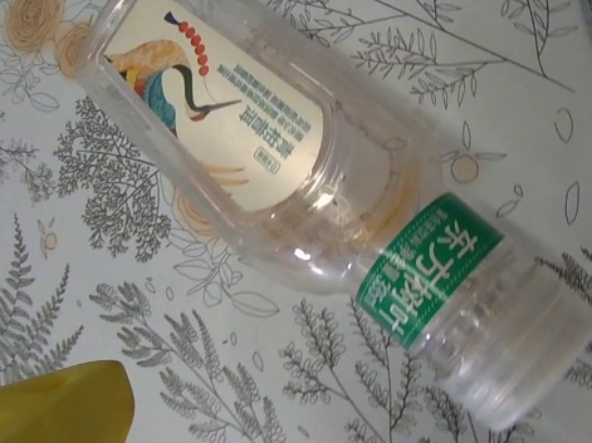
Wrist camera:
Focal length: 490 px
**So how far away from us is the white label @ (246,124) in this picture in cm?**
About 12.3 cm.

**Tell me if the white label @ (246,124) is wider than 4 cm.**
No.

**How far off is the bottle @ (311,172) from whoever took this picture in cm?**
About 11.7 cm.

